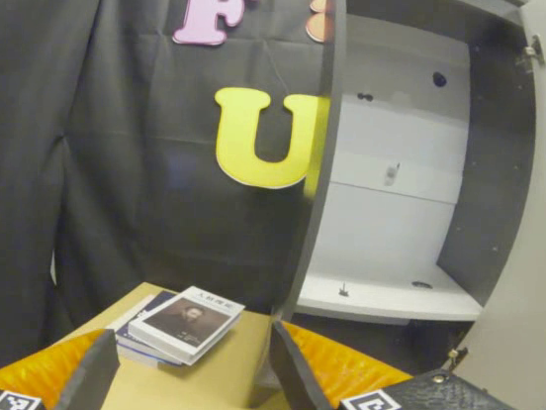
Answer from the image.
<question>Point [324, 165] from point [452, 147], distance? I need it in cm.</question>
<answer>Roughly 17.4 centimetres</answer>
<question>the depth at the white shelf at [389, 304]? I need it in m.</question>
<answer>Roughly 0.171 metres</answer>
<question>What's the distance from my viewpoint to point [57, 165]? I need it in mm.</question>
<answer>Roughly 323 millimetres</answer>
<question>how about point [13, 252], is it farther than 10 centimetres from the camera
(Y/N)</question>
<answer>Y</answer>
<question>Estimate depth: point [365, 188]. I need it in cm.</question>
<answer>Roughly 25.4 centimetres</answer>
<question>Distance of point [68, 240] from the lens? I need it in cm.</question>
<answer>Roughly 34.7 centimetres</answer>
